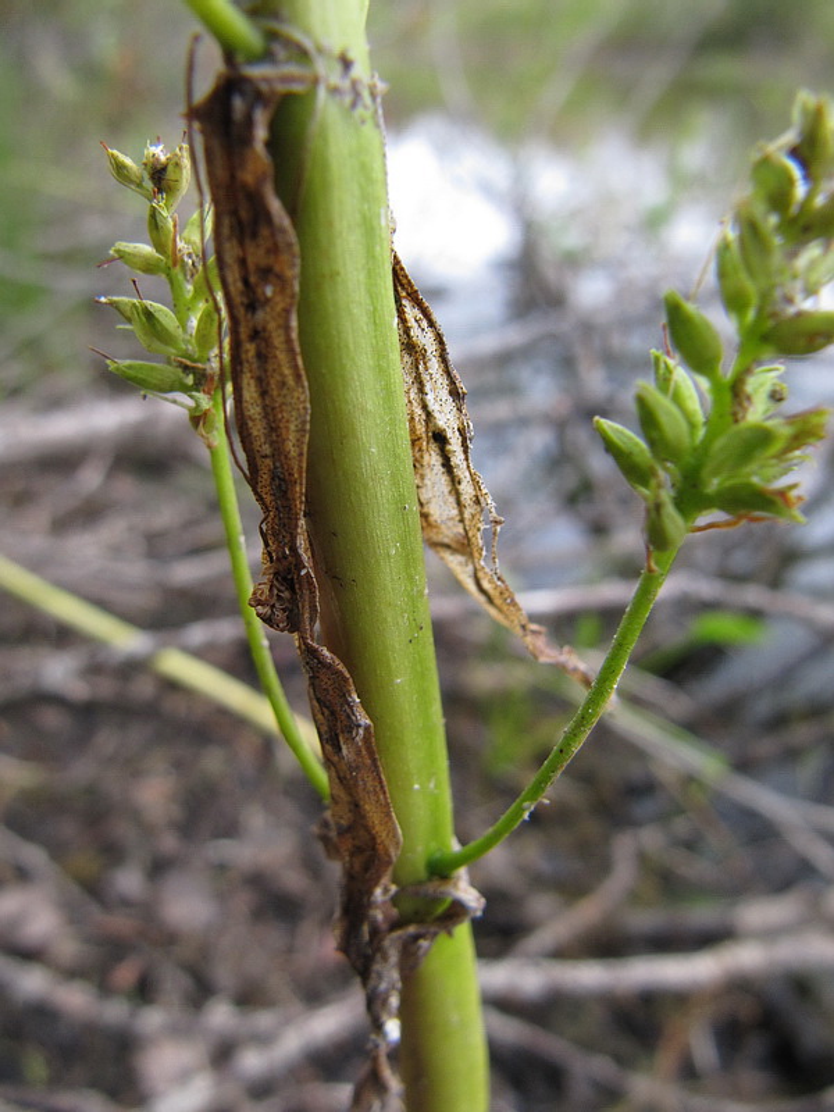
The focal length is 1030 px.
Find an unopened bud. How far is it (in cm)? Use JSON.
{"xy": [758, 501], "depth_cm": 6.4}
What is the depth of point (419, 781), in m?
0.09
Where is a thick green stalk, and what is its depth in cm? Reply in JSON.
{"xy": [576, 724], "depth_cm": 7.5}
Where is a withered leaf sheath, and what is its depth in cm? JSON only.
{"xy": [284, 480], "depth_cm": 7.1}
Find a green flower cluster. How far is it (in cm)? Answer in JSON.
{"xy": [184, 285], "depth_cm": 7.9}
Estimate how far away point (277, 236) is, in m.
0.06
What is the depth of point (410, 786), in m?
0.09
